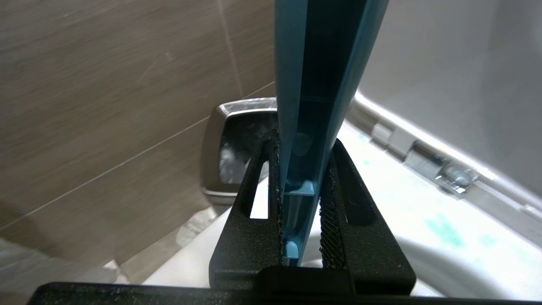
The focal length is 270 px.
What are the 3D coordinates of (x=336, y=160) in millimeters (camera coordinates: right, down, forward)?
(24, 3, 102)

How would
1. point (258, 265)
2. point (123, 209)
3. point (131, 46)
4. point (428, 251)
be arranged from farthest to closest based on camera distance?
point (123, 209) > point (131, 46) > point (428, 251) > point (258, 265)

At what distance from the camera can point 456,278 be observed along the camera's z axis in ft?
0.710

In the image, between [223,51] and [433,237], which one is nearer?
[433,237]

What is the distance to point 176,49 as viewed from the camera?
45.8cm

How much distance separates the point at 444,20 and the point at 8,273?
2.121ft

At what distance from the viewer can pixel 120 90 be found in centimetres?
44.4

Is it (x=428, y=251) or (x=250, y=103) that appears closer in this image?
(x=428, y=251)

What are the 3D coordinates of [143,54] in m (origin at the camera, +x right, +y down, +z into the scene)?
(-0.207, -0.155, 0.433)

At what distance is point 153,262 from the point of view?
0.680 meters

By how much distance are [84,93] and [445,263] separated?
0.504m

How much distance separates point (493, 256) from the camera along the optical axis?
0.207 metres

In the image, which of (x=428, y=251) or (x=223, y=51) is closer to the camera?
(x=428, y=251)

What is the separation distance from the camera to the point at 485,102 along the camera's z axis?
0.611 feet

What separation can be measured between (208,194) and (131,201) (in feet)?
0.869

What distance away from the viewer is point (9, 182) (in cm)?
42.4

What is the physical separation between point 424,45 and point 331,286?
20.2 cm

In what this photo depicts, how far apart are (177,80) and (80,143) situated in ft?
0.638

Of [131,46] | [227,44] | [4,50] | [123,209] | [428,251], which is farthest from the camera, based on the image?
[123,209]

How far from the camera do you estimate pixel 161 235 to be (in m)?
0.710

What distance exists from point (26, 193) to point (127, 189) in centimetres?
15.9

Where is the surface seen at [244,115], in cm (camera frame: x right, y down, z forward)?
(-5.7, -7.5, 55.0)

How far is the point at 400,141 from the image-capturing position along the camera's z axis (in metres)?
0.259
